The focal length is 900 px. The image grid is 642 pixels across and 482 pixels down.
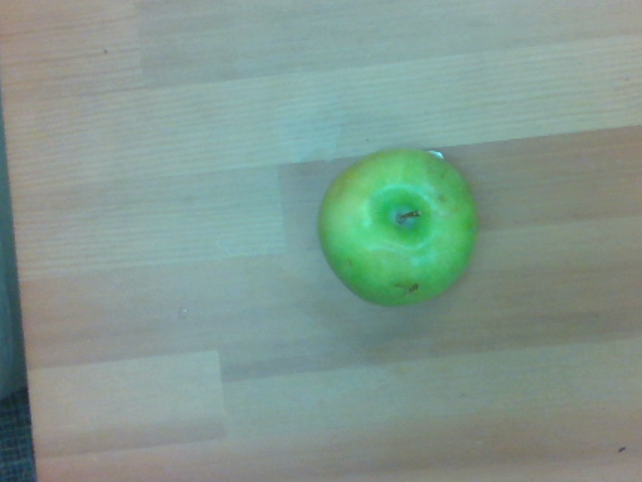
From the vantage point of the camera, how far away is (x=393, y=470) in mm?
407

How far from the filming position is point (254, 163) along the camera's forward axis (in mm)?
413

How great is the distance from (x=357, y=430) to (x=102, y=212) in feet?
0.498

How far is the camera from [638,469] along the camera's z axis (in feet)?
1.311

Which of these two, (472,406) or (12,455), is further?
(12,455)

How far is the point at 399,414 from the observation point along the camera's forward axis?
407mm

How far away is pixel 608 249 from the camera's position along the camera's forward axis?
402mm

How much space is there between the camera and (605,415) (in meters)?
0.401

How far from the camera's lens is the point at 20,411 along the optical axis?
38.33 inches

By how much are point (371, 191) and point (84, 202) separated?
0.141 meters

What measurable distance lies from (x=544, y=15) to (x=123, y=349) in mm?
243

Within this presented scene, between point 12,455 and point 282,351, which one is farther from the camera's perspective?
point 12,455

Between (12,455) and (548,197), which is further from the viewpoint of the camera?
(12,455)

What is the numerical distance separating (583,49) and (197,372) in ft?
0.745

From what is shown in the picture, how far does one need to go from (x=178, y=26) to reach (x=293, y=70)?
5.7 cm

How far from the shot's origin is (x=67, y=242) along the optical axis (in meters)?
0.418

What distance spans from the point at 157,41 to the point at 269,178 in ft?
0.267

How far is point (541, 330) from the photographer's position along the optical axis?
15.88 inches

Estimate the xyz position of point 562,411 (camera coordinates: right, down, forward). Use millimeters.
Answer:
(107, 76, 402)

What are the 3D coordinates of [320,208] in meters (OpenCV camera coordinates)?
(0.000, -0.014, 0.372)

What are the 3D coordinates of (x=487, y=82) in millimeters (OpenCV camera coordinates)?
(76, -72, 406)
